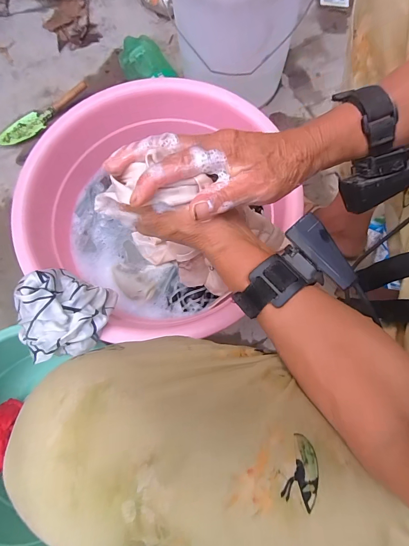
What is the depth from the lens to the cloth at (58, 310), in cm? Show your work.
Edges: (13, 299), (117, 299)
Physical span across the line of sight ≈ 15.4 cm
Span in pixels = 117 - 13 = 104 px
Focal length ≈ 310 px
Depth = focal length · physical span / span in pixels = 310 · 15.4 / 104 = 45.9 cm
